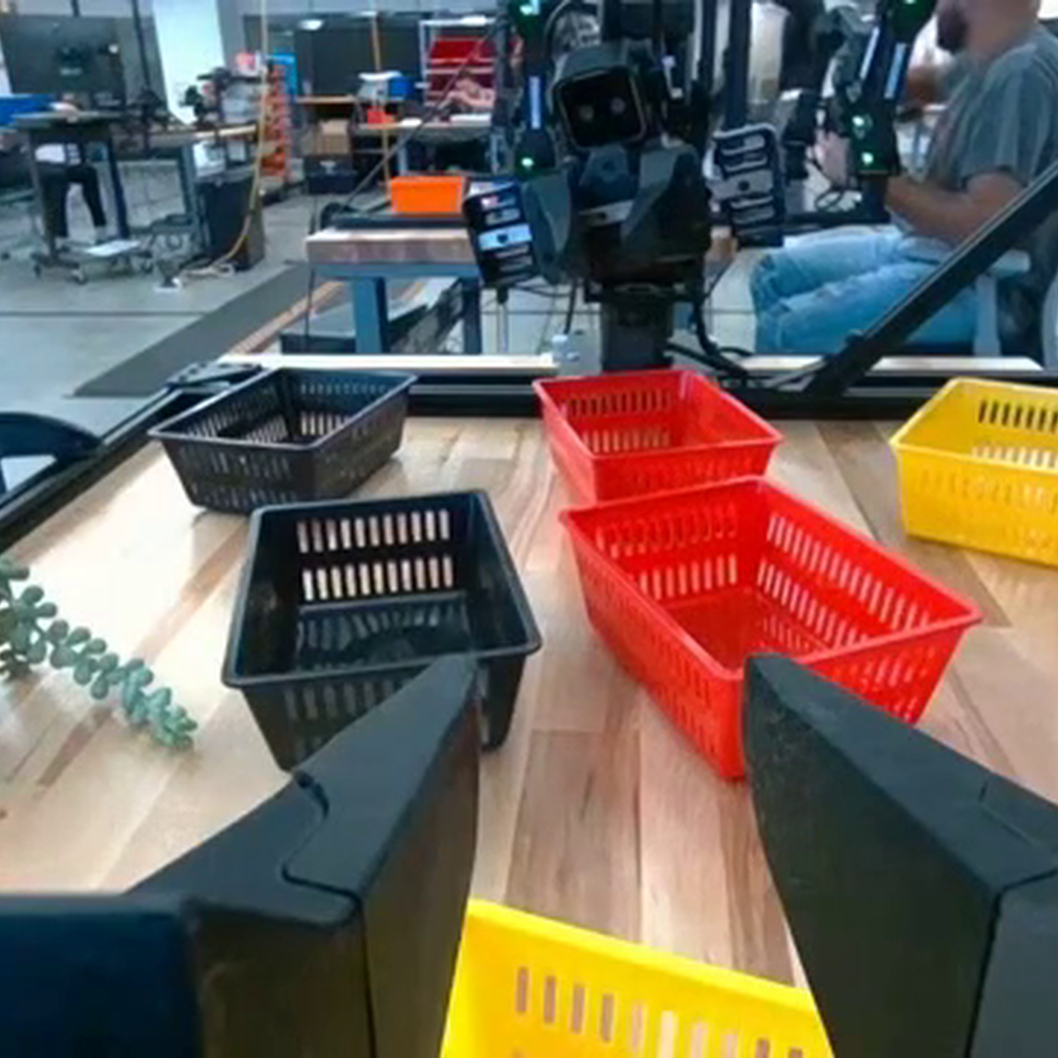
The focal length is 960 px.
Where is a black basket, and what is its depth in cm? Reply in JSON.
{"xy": [318, 454], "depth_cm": 55.3}
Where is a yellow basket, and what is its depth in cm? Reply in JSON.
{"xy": [1033, 489], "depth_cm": 48.3}
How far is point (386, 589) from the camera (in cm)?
47.3
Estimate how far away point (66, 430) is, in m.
0.622
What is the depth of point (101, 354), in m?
3.280
